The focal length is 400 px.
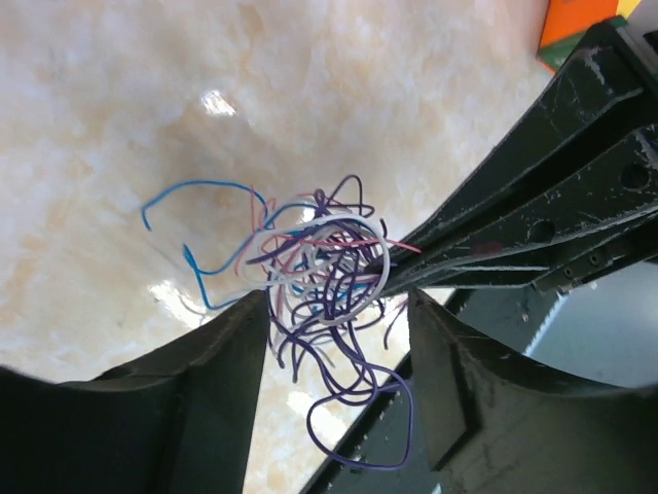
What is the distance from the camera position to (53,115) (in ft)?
0.67

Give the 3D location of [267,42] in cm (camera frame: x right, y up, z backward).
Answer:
(-4.3, 13.2, -25.6)

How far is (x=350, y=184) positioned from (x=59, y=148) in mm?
183

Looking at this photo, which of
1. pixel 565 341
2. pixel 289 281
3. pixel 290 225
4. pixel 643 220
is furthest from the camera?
pixel 565 341

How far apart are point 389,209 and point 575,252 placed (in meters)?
0.18

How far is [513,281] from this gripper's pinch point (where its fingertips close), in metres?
0.09

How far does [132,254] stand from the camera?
23.3 cm

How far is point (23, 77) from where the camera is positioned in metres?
0.20

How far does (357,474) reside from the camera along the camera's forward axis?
34.4cm

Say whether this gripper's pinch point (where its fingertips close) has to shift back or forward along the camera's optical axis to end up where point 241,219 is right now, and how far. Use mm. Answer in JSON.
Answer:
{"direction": "forward", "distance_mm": 114}

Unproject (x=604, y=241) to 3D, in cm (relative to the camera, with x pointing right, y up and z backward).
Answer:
(9.8, 0.2, -14.5)

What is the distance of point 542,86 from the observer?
0.41 m

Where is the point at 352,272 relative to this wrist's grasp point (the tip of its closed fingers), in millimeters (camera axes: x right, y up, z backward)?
(7, 8, -31)

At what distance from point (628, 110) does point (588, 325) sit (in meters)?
0.48

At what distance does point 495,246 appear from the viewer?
15.2 cm

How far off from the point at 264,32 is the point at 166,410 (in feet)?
0.83

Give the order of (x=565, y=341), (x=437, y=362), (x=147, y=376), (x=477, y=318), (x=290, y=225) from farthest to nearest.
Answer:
1. (x=565, y=341)
2. (x=477, y=318)
3. (x=290, y=225)
4. (x=437, y=362)
5. (x=147, y=376)

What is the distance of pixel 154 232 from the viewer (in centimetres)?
23.7

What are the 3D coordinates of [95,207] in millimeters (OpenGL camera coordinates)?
(-132, 22, -220)

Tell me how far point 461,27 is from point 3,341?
389 mm

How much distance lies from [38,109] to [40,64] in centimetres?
2.2

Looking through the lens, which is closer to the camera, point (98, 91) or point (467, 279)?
point (467, 279)

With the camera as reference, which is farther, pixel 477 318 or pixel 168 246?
pixel 477 318

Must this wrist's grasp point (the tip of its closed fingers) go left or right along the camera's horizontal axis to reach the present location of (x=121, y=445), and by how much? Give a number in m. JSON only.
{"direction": "left", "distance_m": 0.031}

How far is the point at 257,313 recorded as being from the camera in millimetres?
127

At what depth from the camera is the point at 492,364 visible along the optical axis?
79 mm

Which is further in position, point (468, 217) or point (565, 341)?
point (565, 341)
